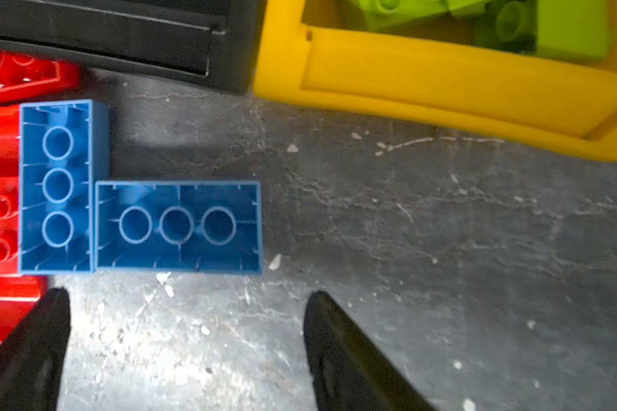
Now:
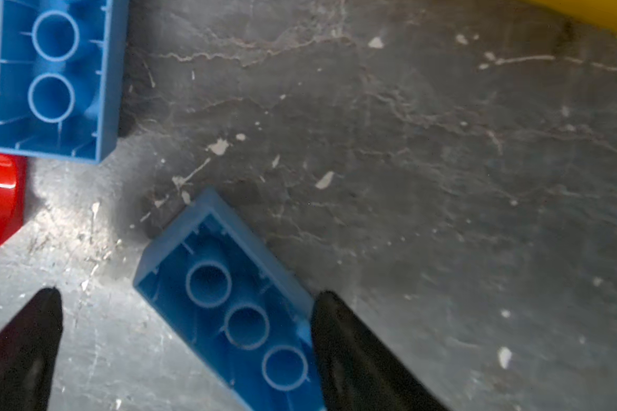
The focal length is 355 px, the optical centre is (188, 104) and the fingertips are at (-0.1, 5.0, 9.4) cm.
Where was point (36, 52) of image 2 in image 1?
[45, 198]
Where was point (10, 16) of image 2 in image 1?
[28, 175]
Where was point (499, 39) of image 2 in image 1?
[385, 131]
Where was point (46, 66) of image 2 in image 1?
[53, 207]
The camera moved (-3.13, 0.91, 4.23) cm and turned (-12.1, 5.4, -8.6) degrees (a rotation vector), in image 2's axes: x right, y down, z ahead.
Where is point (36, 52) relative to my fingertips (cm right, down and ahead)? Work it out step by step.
Same point in image 1: (45, 198)
Lens distortion: small, but non-square pixels can throw off triangulation
Depth ~ 10.5 cm
Right of the camera = (x - centre x) * depth / focal length = (36 - 188) * 10.5 / 355 = -4.5 cm
Down from the camera = (y - centre y) * depth / focal length = (52 - 104) * 10.5 / 355 = -1.5 cm
From the fingertips = (right, down, depth) - fingertips = (-4.5, -1.5, 10.5) - (-0.1, 5.0, 9.4) = (-4.4, -6.5, 1.1) cm
Would closing now pinch that exact spot? no
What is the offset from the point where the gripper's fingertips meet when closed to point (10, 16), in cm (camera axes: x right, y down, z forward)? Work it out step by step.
Same point in image 1: (28, 175)
Lens distortion: small, but non-square pixels can throw off triangulation
Depth ~ 9.7 cm
Right of the camera = (x - centre x) * depth / focal length = (10 - 188) * 9.7 / 355 = -4.9 cm
Down from the camera = (y - centre y) * depth / focal length = (16 - 104) * 9.7 / 355 = -2.4 cm
From the fingertips = (right, down, depth) - fingertips = (-4.9, -2.4, 9.7) - (-0.1, 5.0, 9.4) = (-4.8, -7.4, 0.3) cm
Would closing now pinch that exact spot? no
